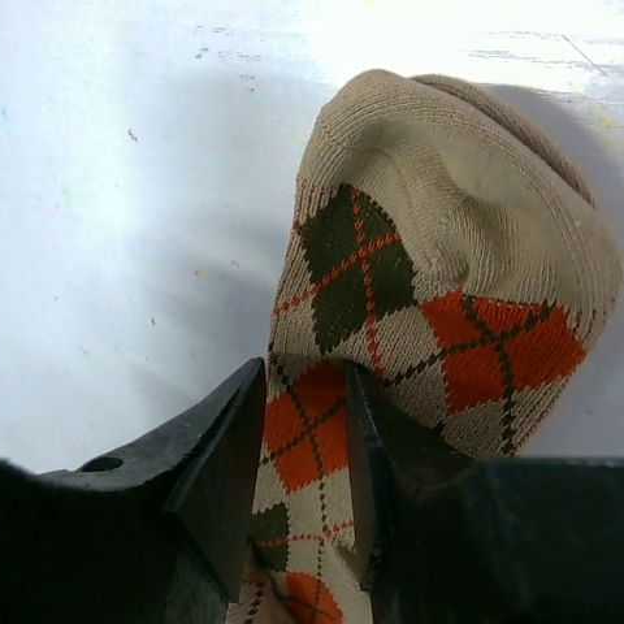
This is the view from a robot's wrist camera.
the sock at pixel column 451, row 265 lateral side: right
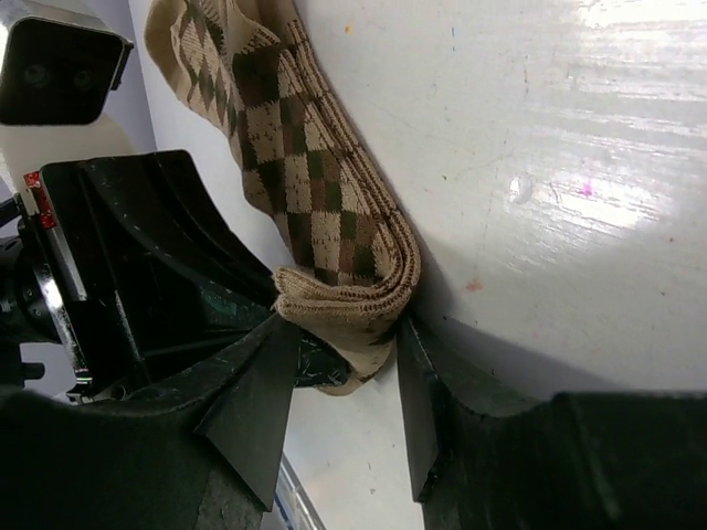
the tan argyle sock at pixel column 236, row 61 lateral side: left
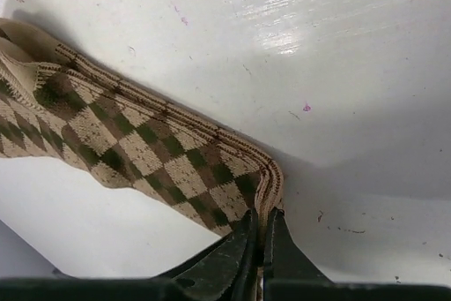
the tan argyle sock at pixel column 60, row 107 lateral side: left
